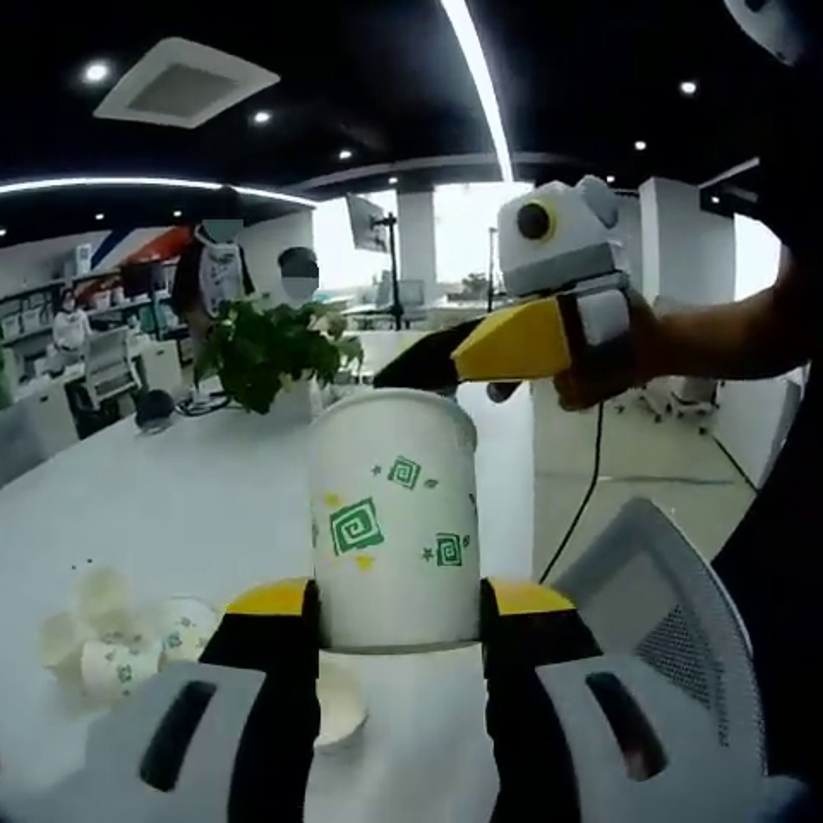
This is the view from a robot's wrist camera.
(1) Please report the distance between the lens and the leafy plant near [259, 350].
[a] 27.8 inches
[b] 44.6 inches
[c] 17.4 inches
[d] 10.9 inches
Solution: a
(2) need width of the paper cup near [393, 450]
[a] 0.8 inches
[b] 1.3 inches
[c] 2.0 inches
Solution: c
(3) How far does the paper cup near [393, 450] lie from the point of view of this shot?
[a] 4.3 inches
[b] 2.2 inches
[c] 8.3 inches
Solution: a
